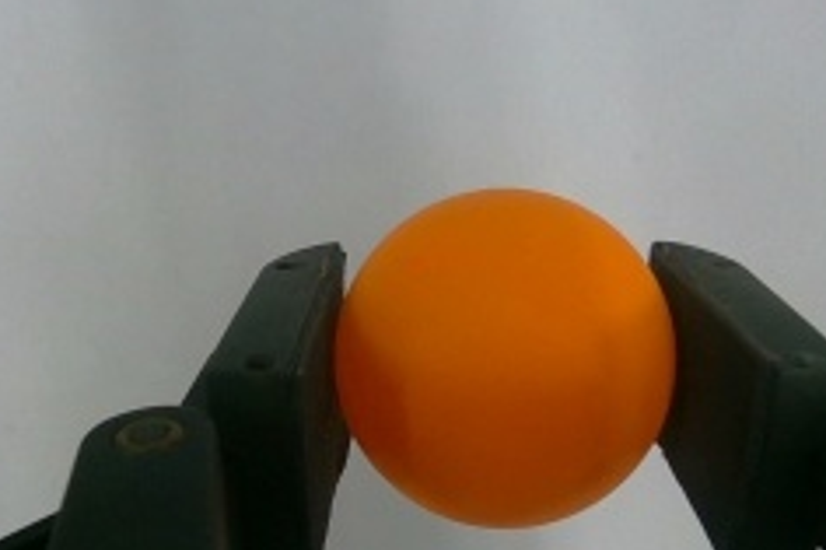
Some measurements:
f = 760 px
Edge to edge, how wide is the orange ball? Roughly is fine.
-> 0.04 m.
